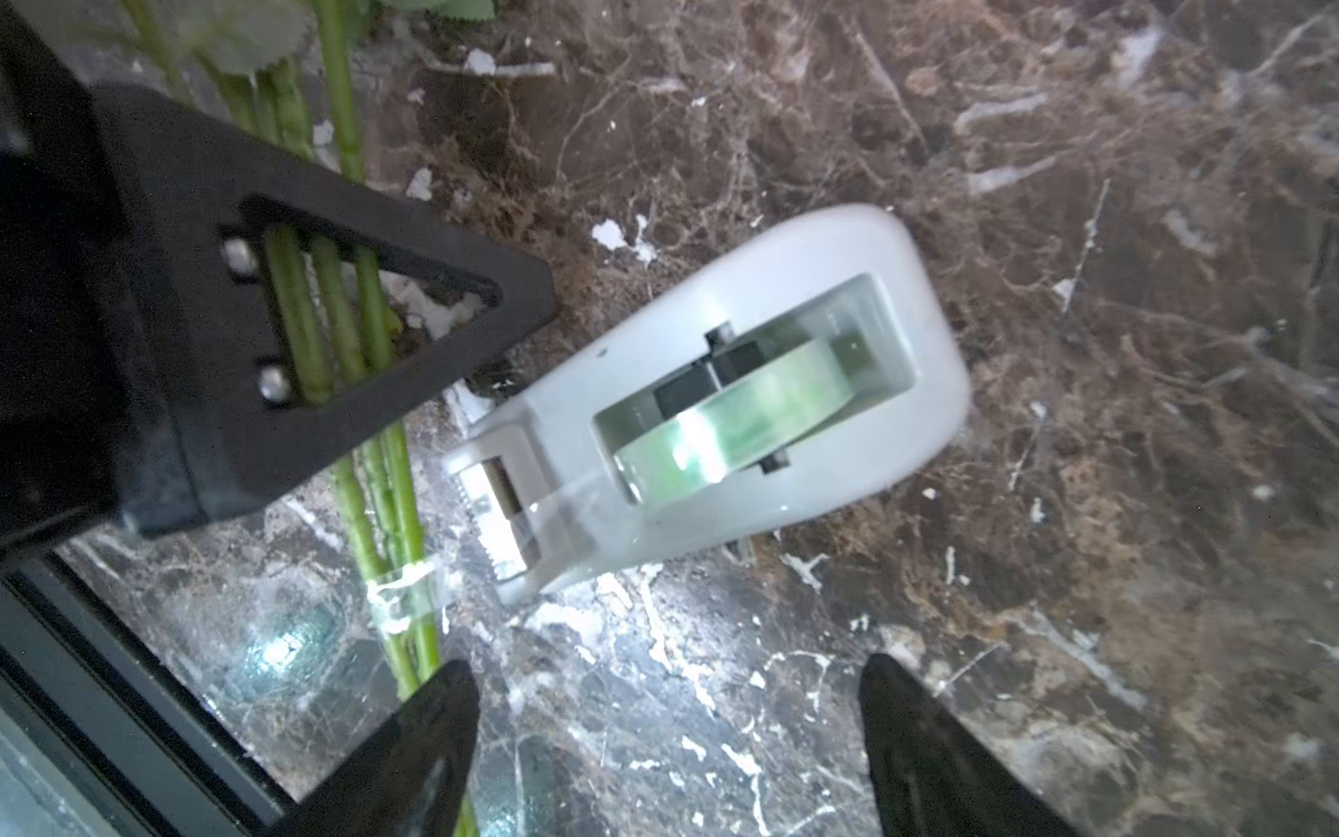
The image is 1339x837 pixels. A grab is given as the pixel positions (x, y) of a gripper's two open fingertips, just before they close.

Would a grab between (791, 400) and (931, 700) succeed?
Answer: No

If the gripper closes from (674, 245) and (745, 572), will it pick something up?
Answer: Yes

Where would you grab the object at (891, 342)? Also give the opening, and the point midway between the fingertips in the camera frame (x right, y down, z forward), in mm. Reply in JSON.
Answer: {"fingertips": [[621, 275], [744, 575]], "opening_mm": 77, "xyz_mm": [4, 2, 118]}

